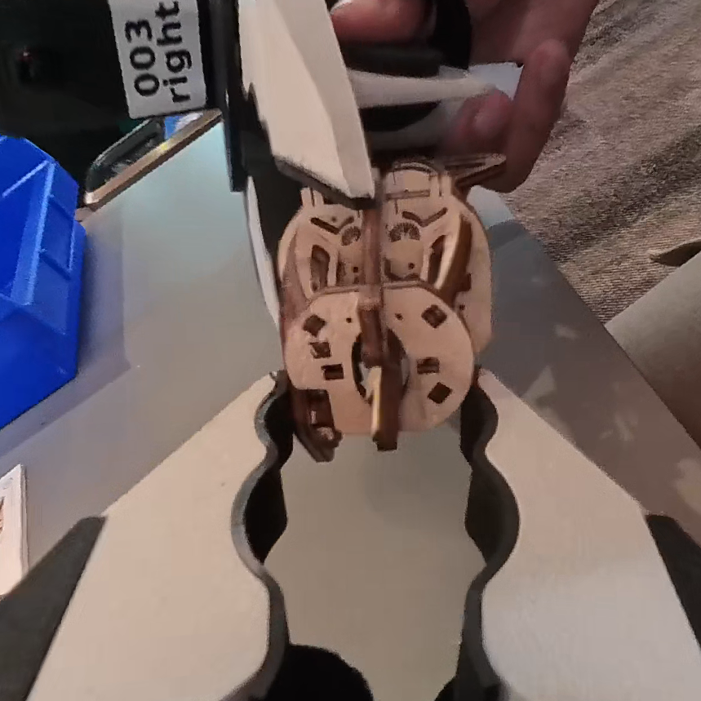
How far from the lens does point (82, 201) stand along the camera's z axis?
659 mm

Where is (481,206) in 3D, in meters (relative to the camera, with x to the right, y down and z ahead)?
(0.059, -0.059, 0.296)

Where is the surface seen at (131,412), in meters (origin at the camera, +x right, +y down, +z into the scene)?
(-0.108, 0.034, 0.334)

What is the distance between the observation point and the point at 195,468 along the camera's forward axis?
103 mm

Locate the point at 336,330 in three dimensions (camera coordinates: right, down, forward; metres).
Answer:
(-0.002, -0.002, 0.116)

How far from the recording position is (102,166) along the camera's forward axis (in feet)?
2.156

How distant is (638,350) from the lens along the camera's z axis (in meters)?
0.270

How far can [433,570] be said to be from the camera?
0.618 ft

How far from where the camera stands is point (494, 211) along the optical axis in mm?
290

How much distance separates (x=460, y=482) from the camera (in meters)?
0.205

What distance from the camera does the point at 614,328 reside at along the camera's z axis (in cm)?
29.5

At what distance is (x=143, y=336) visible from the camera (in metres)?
0.381
